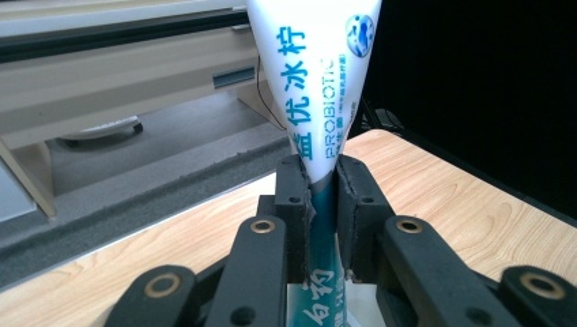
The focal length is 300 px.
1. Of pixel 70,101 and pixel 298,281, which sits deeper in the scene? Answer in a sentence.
That would be pixel 70,101.
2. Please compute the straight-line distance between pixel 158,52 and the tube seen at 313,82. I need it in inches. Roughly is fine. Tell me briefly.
~50 inches
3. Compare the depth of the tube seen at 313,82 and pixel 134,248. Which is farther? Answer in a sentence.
I'd go with pixel 134,248.
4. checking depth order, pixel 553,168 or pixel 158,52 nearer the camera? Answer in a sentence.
Pixel 553,168 is closer.
